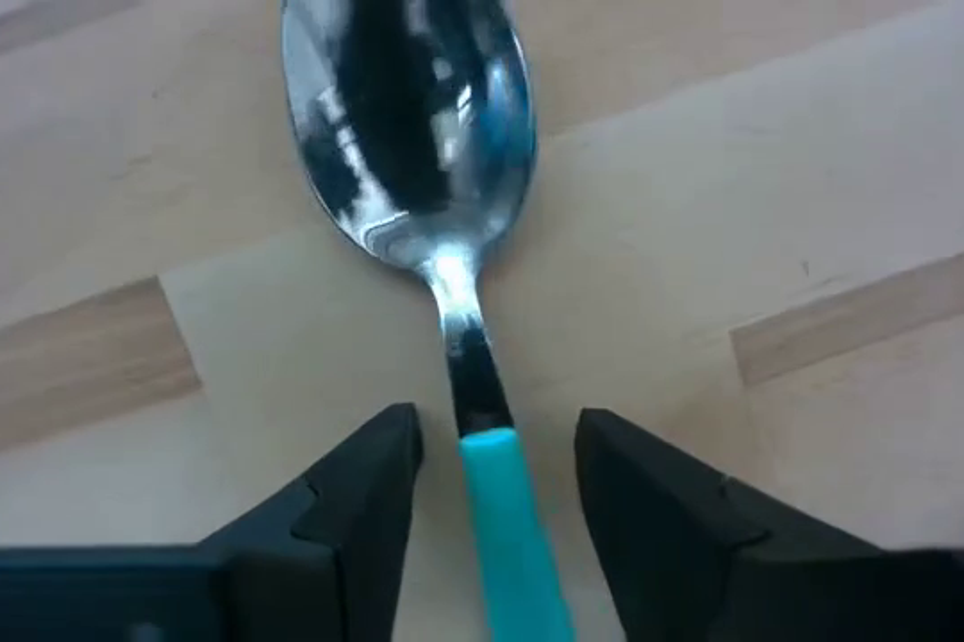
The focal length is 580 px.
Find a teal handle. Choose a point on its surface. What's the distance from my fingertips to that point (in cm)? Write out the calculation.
Where the fingertips would meet: at (495, 428), depth: about 11.0 cm
Teal handle: at (527, 609), depth: about 9.0 cm
Ahead = object depth - fingertip depth = 9.0 - 11.0 = -2.0 cm
Right of the fingertips: about 0.3 cm
Down from the fingertips: about 2.5 cm
Straight-line distance = sqrt(ahead^2 + right^2 + down^2) = sqrt((-2.0)^2 + 0.3^2 + 2.5^2) = 3.2 cm
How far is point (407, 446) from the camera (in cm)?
9.1
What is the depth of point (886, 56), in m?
0.094
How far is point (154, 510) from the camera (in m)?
0.106
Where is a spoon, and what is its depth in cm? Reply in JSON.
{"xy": [407, 74], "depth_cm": 8.7}
